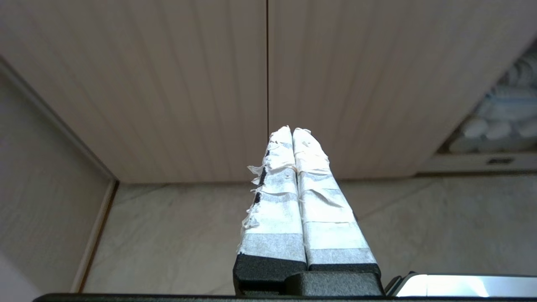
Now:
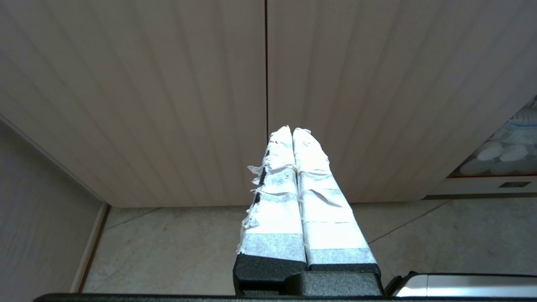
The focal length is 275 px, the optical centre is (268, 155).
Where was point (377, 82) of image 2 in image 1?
[366, 50]
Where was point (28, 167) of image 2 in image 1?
[46, 138]
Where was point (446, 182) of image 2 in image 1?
[435, 158]
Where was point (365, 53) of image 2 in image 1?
[354, 22]
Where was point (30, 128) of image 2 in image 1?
[51, 97]
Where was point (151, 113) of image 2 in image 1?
[163, 81]
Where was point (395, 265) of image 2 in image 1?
[388, 237]
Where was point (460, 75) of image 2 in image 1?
[441, 45]
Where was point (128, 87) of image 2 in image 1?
[143, 54]
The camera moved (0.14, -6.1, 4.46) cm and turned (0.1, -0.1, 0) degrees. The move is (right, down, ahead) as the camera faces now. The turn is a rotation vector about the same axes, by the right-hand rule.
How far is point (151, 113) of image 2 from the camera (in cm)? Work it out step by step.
Same point in image 1: (163, 81)
Lens distortion: small
With the camera's turn undone = (163, 81) rotated by (-0.1, 0.1, 0) degrees = (164, 82)
Disparity in y = 82 − 113 = -31 px
Pixels from centre = 82 − 155 = -73 px
Depth = (focal length × move down − pixels from centre × move ahead) ÷ disparity = (275 × (-6.1) − (-73) × 4.46) ÷ (-31) = (-1677.5 − (-325.58)) ÷ (-31) = -1351.92 ÷ (-31) = 43.6 cm
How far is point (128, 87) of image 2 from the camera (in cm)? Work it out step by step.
Same point in image 1: (143, 54)
Lens distortion: small
With the camera's turn undone = (143, 54) rotated by (-0.1, 0.1, 0) degrees = (144, 55)
Disparity in y = 55 − 87 = -32 px
Pixels from centre = 55 − 155 = -100 px
Depth = (focal length × move down − pixels from centre × move ahead) ÷ disparity = (275 × (-6.1) − (-100) × 4.46) ÷ (-32) = (-1677.5 − (-446)) ÷ (-32) = -1231.5 ÷ (-32) = 38.5 cm
